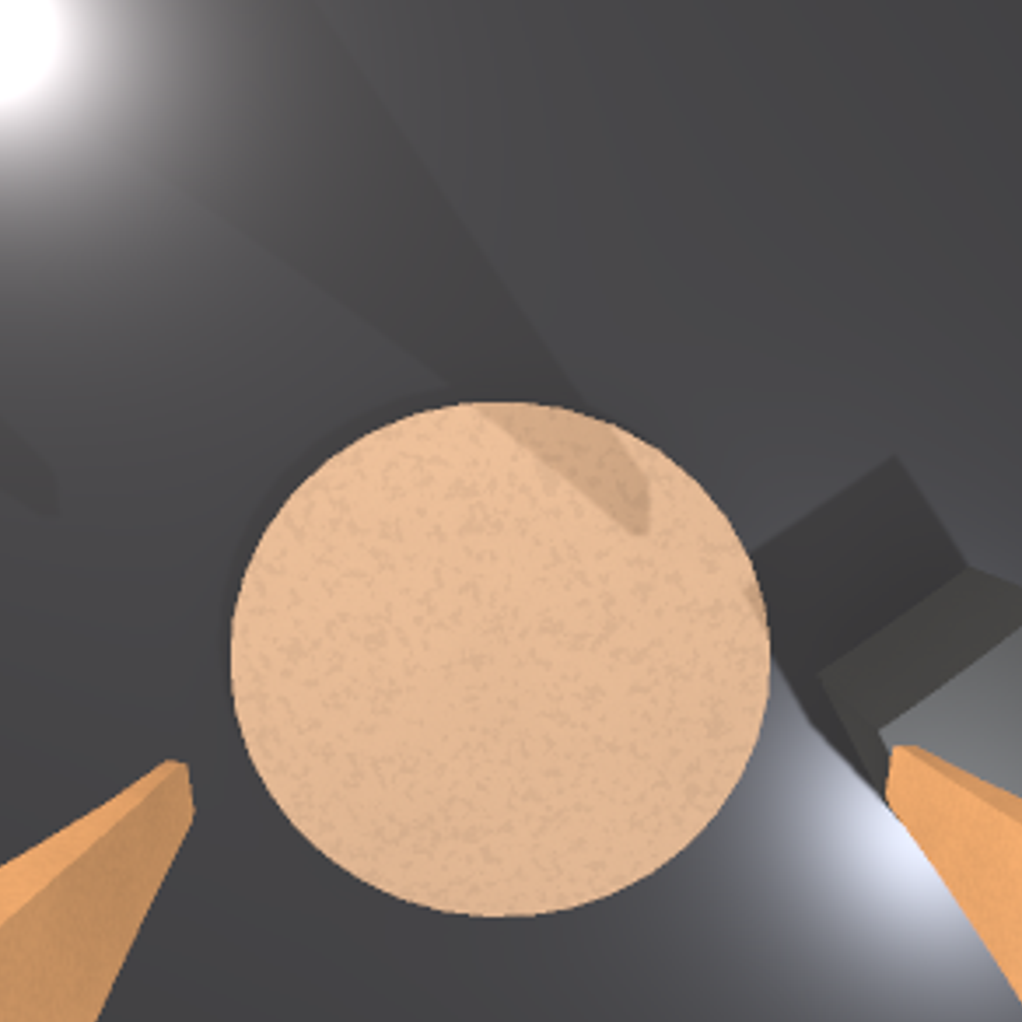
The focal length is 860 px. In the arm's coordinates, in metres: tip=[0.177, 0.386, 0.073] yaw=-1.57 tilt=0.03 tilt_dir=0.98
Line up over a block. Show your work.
Block: pixel (971, 691)
Spot straight below the gripper: (537, 683)
Error right in the image: about 0.068 m
Error up in the image: about 0.004 m
Image right, in the arm's axes = (cos(yaw), sin(yaw)) = (cos(-1.57), sin(-1.57)) = (0.001, -1.000)
Image up, in the arm's axes = (-sin(yaw), cos(yaw)) = (1.000, 0.001)
Move = error right * image right + error up * image up = 0.068 * (0.001, -1.000) + 0.004 * (1.000, 0.001) = (0.004, -0.068) m
Target = tip + move = (0.177, 0.386) + (0.004, -0.068) = (0.181, 0.318) m
Length of the move = sqrt(0.004^2 + (-0.068)^2) = 0.068 m
Lined up before moving (within 0.02 m)? 0.068 >= 0.02, so no
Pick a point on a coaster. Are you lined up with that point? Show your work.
Coaster: pixel (498, 659)
Spot straight below the gripper: (537, 683)
Error right in the image: about -0.007 m
Error up in the image: about 0.004 m
Image right, in the arm's axes = (cos(yaw), sin(yaw)) = (cos(-1.57), sin(-1.57)) = (0.001, -1.000)
Image up, in the arm's axes = (-sin(yaw), cos(yaw)) = (1.000, 0.001)
Move = error right * image right + error up * image up = -0.007 * (0.001, -1.000) + 0.004 * (1.000, 0.001) = (0.004, 0.007) m
Target = tip + move = (0.177, 0.386) + (0.004, 0.007) = (0.181, 0.393) m
Length of the move = sqrt(0.004^2 + 0.007^2) = 0.008 m
Lined up (within 0.02 m)? 0.008 < 0.02, so yes
